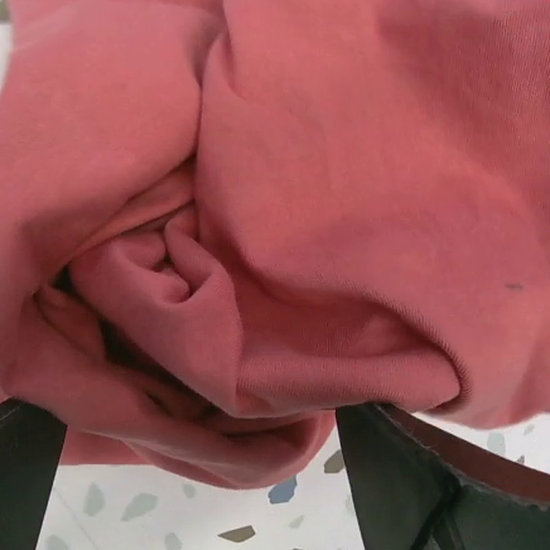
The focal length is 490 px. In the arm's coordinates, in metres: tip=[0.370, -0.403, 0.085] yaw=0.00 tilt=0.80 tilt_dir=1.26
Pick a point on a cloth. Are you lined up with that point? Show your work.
Cloth: pixel (223, 221)
Going straight down, the gripper lands at: (200, 388)
Error right in the picture: about 0.002 m
Error up in the picture: about 0.048 m
Picture right, in the arm's axes = (cos(yaw), sin(yaw)) = (cos(0.00), sin(0.00)) = (1.000, 0.000)
Picture up, in the arm's axes = (-sin(yaw), cos(yaw)) = (0.000, 1.000)
Move = error right * picture right + error up * picture up = 0.002 * (1.000, 0.000) + 0.048 * (0.000, 1.000) = (0.002, 0.048) m
Target = tip + move = (0.370, -0.403) + (0.002, 0.048) = (0.372, -0.355) m
Distance to move = sqrt(0.002^2 + 0.048^2) = 0.048 m
Lined up (within 0.02 m)? 0.048 >= 0.02, so no
